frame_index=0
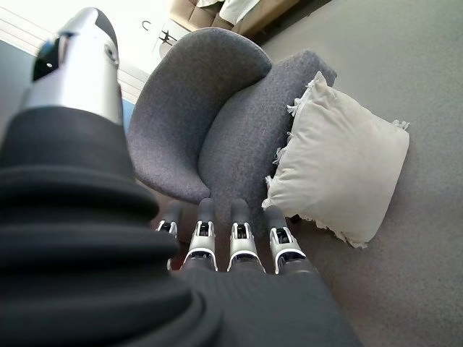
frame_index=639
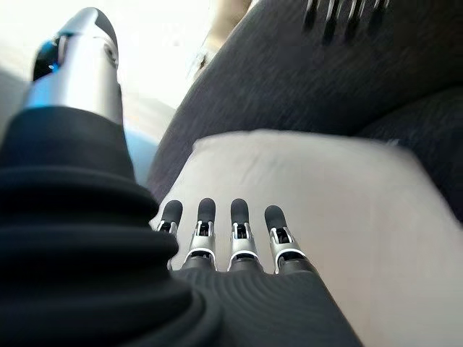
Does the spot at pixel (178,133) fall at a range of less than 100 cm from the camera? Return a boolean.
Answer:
True
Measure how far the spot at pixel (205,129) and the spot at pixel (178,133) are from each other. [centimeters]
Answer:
6.5
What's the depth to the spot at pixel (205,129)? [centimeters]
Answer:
49.5
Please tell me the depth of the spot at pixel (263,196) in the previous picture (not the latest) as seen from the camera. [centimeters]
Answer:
62.8
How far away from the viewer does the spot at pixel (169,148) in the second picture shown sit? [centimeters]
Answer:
50.3
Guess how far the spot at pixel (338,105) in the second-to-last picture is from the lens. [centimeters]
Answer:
52.5
